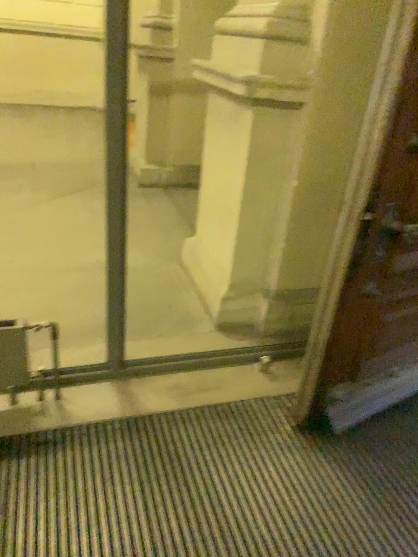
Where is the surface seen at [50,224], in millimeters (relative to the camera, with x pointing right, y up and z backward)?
(-1267, 387, -3695)

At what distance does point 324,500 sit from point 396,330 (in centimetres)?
77

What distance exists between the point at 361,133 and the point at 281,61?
0.82m

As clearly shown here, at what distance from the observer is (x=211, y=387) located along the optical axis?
2180 mm

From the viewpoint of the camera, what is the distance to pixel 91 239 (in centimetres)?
348

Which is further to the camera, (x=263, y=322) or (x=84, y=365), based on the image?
(x=263, y=322)

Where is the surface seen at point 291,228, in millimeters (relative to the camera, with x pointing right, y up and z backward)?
(439, 231, -2420)

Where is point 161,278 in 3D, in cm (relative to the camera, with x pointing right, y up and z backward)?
(-31, -4, -308)

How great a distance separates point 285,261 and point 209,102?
111 cm

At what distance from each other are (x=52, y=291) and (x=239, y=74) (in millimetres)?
1638

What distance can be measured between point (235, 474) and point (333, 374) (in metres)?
0.55

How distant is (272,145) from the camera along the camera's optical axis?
227cm

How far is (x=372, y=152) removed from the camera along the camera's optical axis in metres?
1.43

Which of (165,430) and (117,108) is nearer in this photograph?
(117,108)

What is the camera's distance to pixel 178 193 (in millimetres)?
4715

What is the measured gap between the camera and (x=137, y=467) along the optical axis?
5.67 ft

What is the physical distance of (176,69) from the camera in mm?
4375

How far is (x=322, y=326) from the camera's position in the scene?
1728 mm

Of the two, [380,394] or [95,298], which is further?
[95,298]

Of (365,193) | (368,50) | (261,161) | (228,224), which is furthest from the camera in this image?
(228,224)

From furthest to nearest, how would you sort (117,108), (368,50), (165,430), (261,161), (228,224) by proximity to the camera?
1. (228,224)
2. (261,161)
3. (368,50)
4. (165,430)
5. (117,108)

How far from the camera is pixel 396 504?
1689 millimetres

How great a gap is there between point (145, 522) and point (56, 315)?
4.44 ft
